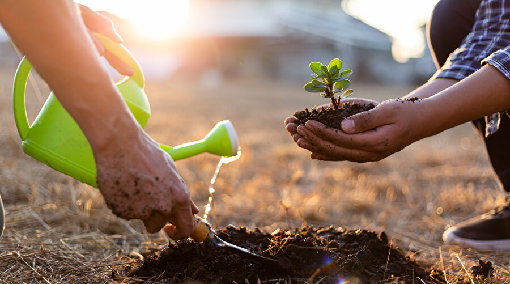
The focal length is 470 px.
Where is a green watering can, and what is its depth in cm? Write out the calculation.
Location: (72, 141)
Opposite edges: (16, 121), (235, 132)
Span in the image = √((235 - 16)² + (132 - 121)²) = 219 px
Actual span ≈ 29.8 cm
Distance = focal length × actual span / span in the image = 470 × 29.8 / 219 = 64.0 cm
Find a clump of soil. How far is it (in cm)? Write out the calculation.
Location: (331, 114)
Opposite edges: (296, 119), (374, 106)
Span in the image = √((374 - 296)² + (119 - 106)²) = 79 px
Actual span ≈ 11.4 cm
Distance = focal length × actual span / span in the image = 470 × 11.4 / 79 = 67.8 cm
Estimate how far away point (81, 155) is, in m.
0.614
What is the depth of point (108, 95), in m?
0.495
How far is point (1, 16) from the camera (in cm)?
47.7
